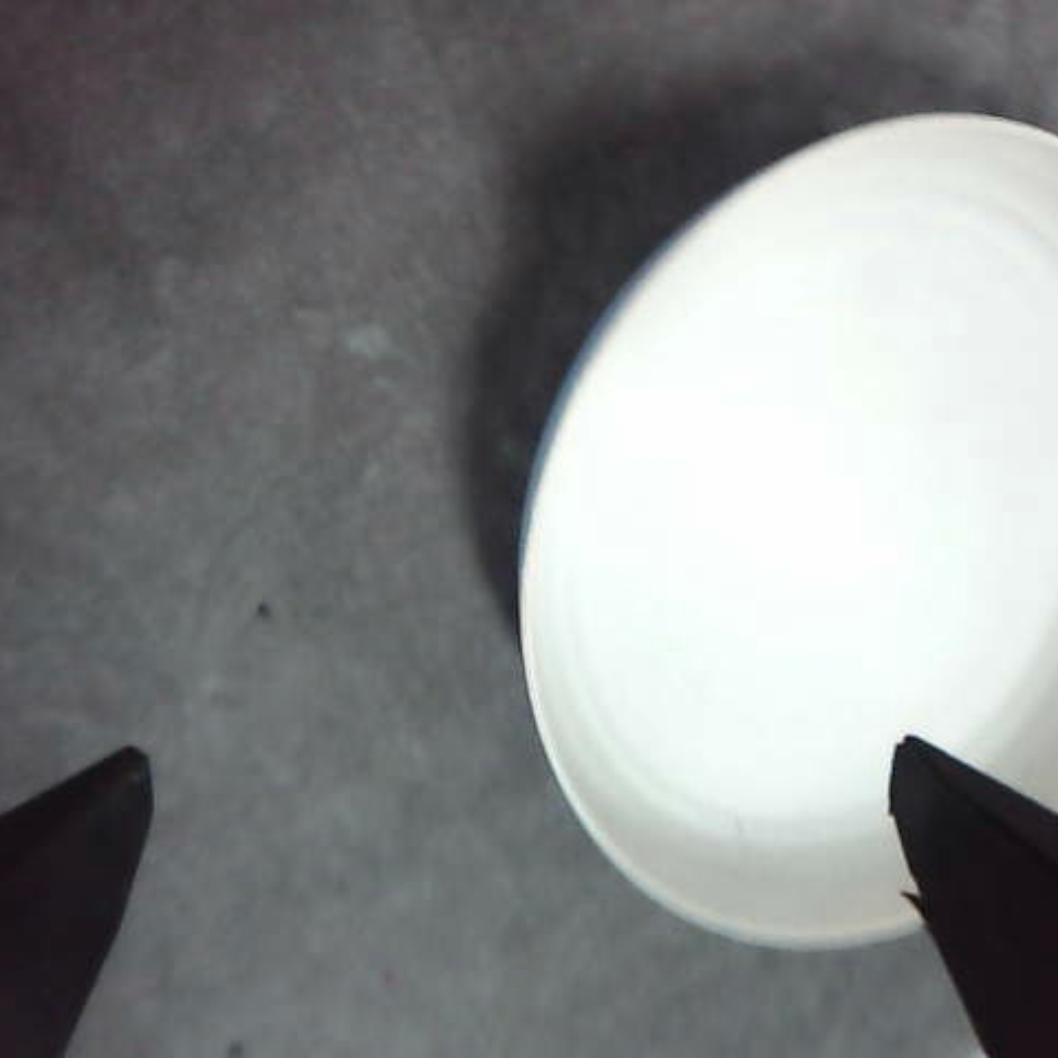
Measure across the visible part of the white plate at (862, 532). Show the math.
Physical span ≈ 20.1 cm
Opposite edges: (866, 128), (866, 944)
Span in the image = 944 - 128 = 816 px
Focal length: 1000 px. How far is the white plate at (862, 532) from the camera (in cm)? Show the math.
Distance from the camera = focal length × physical span / span in the image = 1000 × 20.1 / 816 = 24.6 cm
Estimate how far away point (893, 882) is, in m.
0.28
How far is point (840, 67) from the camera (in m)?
0.24
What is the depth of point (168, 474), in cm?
22.8
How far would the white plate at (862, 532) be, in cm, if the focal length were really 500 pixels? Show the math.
Distance from the camera = focal length × physical span / span in the image = 500 × 20.1 / 816 = 12.3 cm
